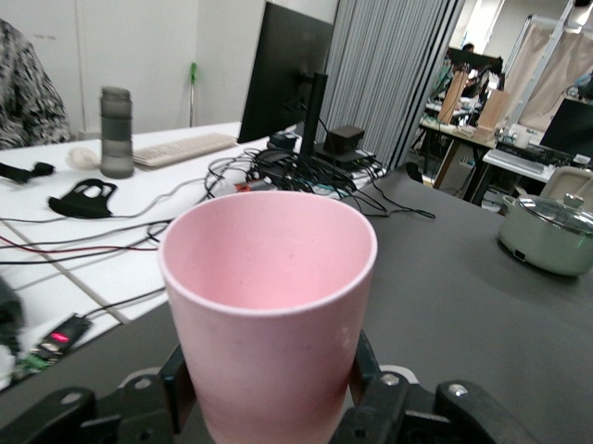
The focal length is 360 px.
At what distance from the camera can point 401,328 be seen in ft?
2.090

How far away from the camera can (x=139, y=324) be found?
52.2 cm

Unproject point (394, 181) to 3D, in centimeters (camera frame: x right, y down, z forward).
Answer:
(35.2, -16.5, 133.6)

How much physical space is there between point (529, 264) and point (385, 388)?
1.063 meters

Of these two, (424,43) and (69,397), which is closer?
(69,397)

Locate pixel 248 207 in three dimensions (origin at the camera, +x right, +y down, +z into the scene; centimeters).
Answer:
(-2.0, -0.7, 14.4)

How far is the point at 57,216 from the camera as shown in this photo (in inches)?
28.04

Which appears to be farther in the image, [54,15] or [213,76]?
[213,76]

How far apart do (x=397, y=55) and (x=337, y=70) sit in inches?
10.45

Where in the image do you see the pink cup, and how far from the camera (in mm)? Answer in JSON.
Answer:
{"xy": [269, 314], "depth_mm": 85}

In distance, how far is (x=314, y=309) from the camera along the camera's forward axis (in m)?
0.089

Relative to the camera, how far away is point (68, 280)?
57.0 centimetres

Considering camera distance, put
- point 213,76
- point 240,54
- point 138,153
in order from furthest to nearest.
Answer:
point 213,76 → point 240,54 → point 138,153

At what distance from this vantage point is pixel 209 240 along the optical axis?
0.458 ft

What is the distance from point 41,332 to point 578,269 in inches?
45.94

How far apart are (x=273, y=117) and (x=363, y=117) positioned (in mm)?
680

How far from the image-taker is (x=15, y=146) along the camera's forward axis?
1221 mm

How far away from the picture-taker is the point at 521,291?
2.760 ft
